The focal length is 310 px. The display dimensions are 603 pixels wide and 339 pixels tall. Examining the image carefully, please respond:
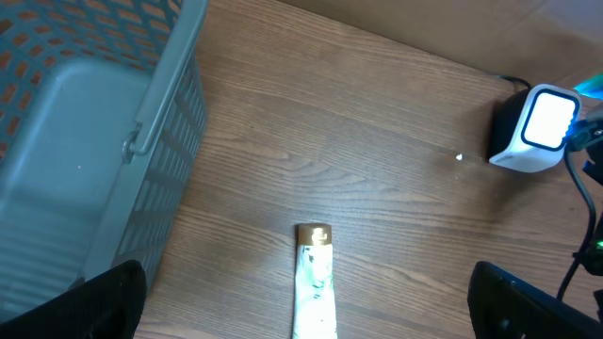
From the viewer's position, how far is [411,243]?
0.486m

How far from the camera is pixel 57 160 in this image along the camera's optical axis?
1.433ft

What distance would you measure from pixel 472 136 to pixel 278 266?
395 millimetres

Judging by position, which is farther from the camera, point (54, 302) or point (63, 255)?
point (63, 255)

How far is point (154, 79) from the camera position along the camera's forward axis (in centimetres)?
22.1

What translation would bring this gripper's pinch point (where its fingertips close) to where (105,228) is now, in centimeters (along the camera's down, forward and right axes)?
(0.6, 11.1, -13.3)

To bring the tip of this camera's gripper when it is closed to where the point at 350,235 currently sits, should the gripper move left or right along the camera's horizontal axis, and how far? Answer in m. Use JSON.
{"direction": "right", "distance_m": 0.075}

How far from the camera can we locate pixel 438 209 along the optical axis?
0.500 meters

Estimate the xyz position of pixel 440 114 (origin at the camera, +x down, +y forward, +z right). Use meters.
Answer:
(-0.097, 0.528, 0.237)

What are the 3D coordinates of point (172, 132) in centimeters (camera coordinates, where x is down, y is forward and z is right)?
(-3.7, 29.5, -12.6)

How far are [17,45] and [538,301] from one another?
21.28 inches

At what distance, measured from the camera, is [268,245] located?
1.498 ft

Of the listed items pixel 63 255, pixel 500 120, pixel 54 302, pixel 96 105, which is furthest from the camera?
pixel 500 120

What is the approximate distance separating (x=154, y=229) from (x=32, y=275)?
9.12 inches

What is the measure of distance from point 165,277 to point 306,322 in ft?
0.684

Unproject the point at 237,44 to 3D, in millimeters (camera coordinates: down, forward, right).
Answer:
(-206, 499, -107)

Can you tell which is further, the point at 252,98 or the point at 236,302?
the point at 252,98

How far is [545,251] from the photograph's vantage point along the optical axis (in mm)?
514

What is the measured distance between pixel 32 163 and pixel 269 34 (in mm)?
404

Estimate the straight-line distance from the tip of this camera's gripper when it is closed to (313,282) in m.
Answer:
0.352

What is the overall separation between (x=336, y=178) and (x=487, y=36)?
12.74 inches

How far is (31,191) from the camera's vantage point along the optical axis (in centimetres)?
42.6

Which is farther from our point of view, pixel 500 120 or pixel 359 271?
pixel 500 120

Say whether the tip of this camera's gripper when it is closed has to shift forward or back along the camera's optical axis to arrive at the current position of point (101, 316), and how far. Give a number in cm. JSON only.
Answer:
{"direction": "back", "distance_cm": 1.9}

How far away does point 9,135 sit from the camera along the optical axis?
0.412 metres

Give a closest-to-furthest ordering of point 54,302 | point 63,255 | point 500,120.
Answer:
1. point 54,302
2. point 63,255
3. point 500,120

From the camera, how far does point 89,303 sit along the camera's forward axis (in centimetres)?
7.1
